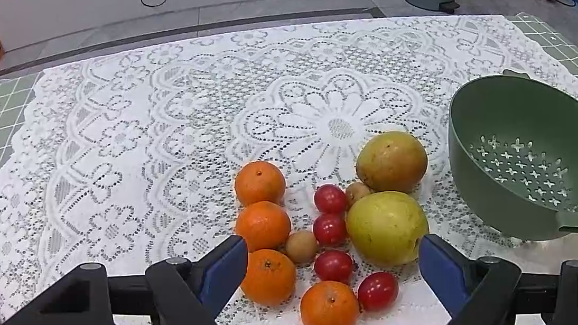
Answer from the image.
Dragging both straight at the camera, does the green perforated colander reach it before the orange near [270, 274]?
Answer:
no
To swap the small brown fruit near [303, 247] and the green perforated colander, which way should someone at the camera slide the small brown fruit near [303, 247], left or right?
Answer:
right
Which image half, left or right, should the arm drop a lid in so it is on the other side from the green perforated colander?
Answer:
left
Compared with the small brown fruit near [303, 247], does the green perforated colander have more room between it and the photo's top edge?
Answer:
no
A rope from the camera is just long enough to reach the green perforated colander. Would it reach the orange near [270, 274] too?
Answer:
yes
